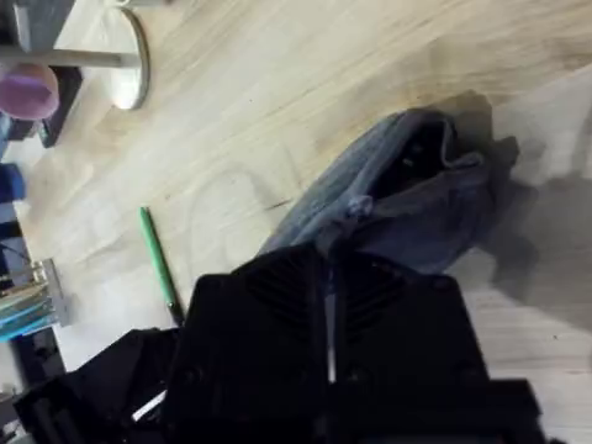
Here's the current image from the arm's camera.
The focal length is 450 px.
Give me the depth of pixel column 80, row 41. 556mm.
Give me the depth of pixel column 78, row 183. 667mm.
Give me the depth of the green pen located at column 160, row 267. 516mm.
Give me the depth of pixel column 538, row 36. 198mm.
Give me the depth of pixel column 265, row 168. 357mm.
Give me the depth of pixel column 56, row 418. 276mm.
